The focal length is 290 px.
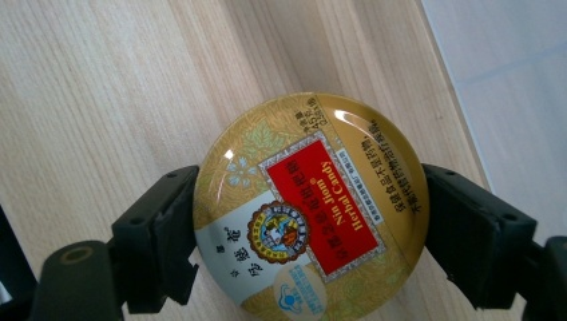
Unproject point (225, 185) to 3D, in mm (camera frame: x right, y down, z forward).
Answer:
(-15, 7, 78)

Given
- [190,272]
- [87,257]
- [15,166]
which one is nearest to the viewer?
[87,257]

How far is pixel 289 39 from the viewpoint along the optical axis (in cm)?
10.7

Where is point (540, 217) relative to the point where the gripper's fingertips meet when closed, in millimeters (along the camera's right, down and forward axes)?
(92, 16, 0)

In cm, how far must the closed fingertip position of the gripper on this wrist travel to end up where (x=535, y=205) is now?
9.0

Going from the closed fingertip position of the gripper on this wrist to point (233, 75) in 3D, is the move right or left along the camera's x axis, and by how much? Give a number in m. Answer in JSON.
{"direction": "left", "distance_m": 0.027}

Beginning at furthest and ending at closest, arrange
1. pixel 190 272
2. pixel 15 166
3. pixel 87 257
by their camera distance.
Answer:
pixel 15 166
pixel 190 272
pixel 87 257

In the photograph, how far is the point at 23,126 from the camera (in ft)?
0.341

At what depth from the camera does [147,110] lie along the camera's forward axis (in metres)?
0.105

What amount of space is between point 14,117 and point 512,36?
0.187 meters

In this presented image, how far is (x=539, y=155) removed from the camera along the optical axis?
112mm

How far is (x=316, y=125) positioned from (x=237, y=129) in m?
0.024

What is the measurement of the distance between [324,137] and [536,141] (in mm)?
91

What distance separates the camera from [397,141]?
79 mm

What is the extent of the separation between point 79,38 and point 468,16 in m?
0.144

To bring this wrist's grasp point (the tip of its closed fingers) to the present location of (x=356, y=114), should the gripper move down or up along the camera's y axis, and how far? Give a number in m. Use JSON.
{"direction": "up", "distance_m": 0.020}

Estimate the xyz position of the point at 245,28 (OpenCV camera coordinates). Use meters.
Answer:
(-0.014, -0.048, 0.106)

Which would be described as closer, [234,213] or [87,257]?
[87,257]

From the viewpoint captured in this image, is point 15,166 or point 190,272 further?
point 15,166

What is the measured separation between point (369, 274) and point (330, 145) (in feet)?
0.133

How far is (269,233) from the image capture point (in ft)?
0.279

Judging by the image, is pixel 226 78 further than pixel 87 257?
Yes

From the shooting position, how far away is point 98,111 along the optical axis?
10.5cm

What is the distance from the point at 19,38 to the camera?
10.3 cm

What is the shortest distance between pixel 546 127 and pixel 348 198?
0.090m

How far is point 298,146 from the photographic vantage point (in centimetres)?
8.1

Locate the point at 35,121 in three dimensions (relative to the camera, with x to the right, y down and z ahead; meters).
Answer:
(-0.089, -0.014, 0.104)
